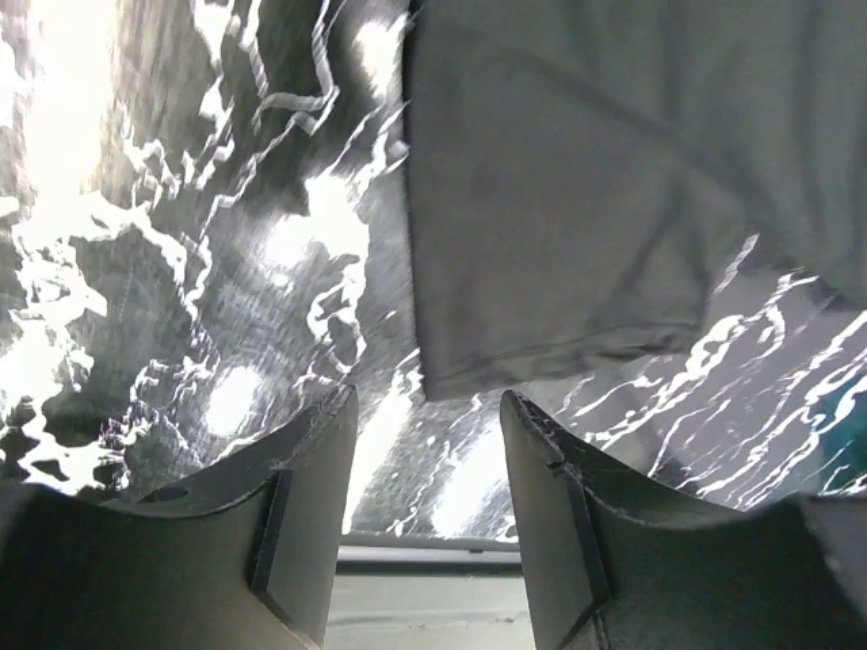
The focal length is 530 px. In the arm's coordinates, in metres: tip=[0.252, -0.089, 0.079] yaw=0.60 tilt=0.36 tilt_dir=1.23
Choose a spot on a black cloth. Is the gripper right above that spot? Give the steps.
Black cloth: pixel (603, 142)
Going straight down, the gripper lands at: (377, 273)
Offset right in the image ≈ 0.087 m
Offset up in the image ≈ 0.044 m
Image right, in the arm's axes = (cos(yaw), sin(yaw)) = (cos(0.60), sin(0.60)) = (0.825, 0.565)
Image up, in the arm's axes = (-sin(yaw), cos(yaw)) = (-0.565, 0.825)
Move = offset right · image right + offset up · image up = 0.087 · (0.825, 0.565) + 0.044 · (-0.565, 0.825) = (0.047, 0.085) m
Target = tip + move = (0.252, -0.089) + (0.047, 0.085) = (0.299, -0.004) m
Length of the move = √(0.047² + 0.085²) = 0.097 m
Lined up (within 0.02 m)? 0.097 ≥ 0.02, so no
